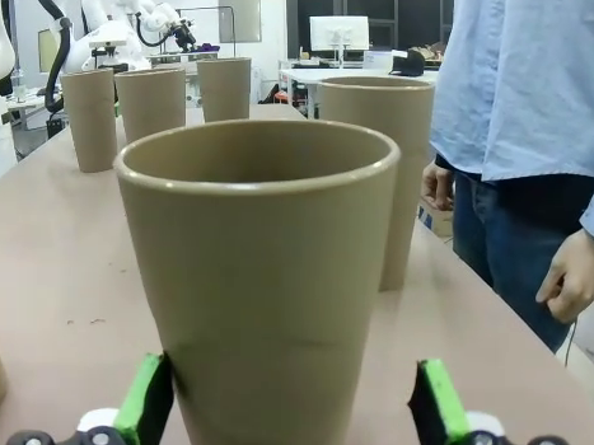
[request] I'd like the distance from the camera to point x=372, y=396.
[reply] Around 25.0 cm.
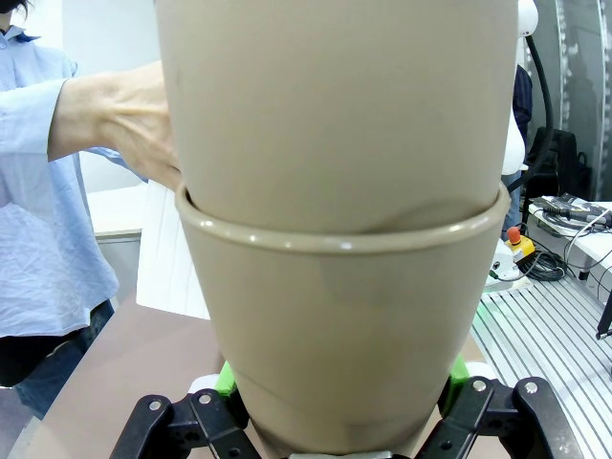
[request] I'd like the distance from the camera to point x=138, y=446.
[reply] Around 7.5 cm.
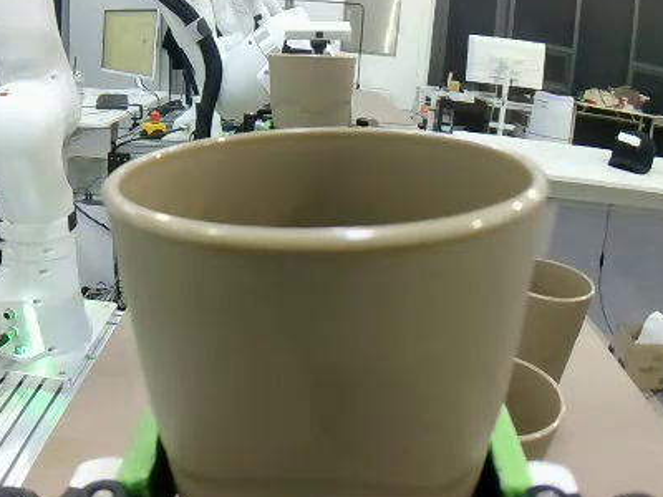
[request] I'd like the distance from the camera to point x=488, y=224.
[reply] Around 8.5 cm.
